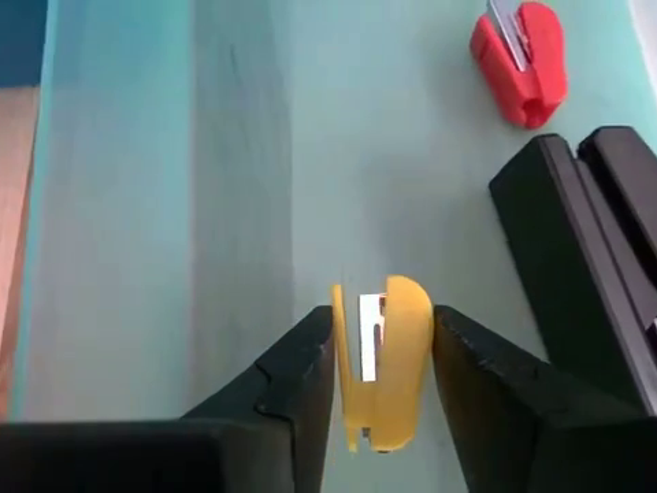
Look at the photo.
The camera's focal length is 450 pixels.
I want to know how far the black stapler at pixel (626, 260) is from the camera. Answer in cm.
11.4
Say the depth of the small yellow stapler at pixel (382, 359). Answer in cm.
9.9
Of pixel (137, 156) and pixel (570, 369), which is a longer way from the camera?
pixel (137, 156)
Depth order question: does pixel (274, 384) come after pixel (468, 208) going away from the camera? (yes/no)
no
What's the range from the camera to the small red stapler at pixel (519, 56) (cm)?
14.7
